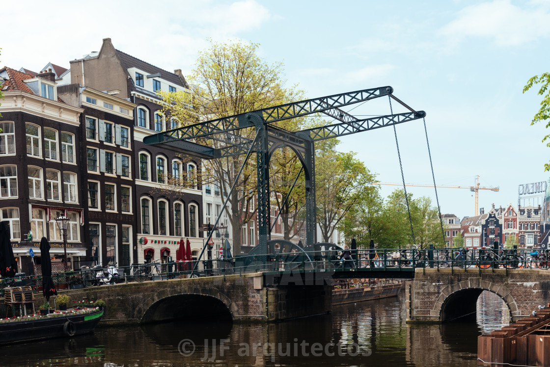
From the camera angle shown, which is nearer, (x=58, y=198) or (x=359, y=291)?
(x=58, y=198)

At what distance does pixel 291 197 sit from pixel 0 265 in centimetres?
1801

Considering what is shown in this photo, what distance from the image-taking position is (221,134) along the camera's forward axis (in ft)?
98.4

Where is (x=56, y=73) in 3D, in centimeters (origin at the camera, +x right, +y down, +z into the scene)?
(-1673, -845, 5016)

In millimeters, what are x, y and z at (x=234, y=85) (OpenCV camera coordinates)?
(-2101, -5106, 33938)

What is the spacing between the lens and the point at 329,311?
33844 mm

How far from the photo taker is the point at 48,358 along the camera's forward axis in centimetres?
1969

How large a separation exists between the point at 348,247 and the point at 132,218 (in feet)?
82.0

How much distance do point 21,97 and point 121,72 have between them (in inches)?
410

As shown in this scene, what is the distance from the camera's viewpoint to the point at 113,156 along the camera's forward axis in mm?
42094

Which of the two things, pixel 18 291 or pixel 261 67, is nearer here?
pixel 18 291

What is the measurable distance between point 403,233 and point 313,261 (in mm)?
31106

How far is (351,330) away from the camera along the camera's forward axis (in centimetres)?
2561

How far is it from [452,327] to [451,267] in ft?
7.61

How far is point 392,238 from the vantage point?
54.4m

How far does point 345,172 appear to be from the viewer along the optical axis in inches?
1706

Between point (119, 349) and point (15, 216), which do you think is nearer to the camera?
point (119, 349)

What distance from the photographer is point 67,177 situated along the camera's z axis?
3856 cm

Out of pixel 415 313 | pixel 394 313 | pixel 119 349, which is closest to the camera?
pixel 119 349

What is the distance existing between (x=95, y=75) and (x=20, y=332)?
26.7 meters

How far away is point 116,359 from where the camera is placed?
19.1 m

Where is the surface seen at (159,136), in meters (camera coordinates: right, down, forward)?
(-4.96, -2.04, 28.20)

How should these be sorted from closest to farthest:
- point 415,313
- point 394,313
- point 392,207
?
1. point 415,313
2. point 394,313
3. point 392,207
